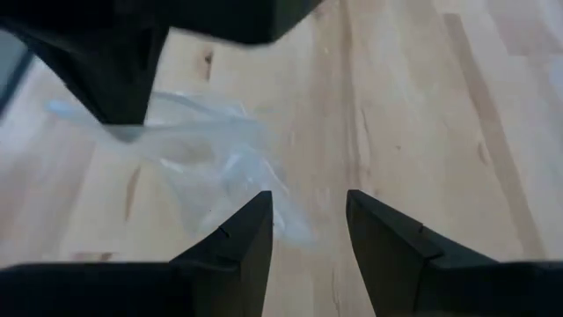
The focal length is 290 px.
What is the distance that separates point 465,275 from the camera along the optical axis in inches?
1.83

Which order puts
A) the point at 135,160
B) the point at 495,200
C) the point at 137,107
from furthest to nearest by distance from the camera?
the point at 135,160 → the point at 495,200 → the point at 137,107

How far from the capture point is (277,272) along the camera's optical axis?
182 millimetres

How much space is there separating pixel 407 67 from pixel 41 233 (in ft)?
1.04

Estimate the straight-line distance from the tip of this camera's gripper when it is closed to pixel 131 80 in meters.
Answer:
0.09

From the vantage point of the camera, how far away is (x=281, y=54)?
26.3 centimetres

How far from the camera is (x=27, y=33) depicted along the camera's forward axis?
0.09m

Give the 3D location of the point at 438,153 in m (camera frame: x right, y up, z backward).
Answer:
(0.119, 0.003, -0.211)

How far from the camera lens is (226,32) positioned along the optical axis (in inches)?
2.41

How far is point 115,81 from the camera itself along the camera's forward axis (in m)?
0.11

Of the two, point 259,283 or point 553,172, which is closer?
point 259,283

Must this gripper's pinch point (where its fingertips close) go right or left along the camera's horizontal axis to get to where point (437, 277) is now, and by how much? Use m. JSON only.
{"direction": "right", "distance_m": 0.019}

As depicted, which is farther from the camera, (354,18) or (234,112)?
(354,18)

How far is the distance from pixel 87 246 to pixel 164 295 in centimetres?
20.6

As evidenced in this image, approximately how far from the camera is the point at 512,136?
213 millimetres

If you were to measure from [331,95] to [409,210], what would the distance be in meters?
0.11

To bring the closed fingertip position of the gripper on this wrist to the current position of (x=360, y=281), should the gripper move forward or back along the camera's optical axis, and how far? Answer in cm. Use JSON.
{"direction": "forward", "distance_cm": 6.7}

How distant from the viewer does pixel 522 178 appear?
7.81 inches

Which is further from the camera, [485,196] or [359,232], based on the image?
[485,196]

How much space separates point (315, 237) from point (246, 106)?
0.392 feet

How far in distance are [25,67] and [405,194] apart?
36.3cm

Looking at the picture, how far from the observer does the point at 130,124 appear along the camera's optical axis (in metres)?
0.14

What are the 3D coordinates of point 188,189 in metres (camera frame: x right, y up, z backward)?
(-0.067, -0.023, -0.210)

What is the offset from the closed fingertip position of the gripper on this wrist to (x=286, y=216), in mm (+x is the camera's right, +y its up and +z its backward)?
(-6, -22, -88)

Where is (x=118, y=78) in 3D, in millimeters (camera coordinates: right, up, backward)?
(-64, 32, -113)

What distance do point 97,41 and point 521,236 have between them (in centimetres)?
25.0

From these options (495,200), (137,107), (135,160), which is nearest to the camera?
(137,107)
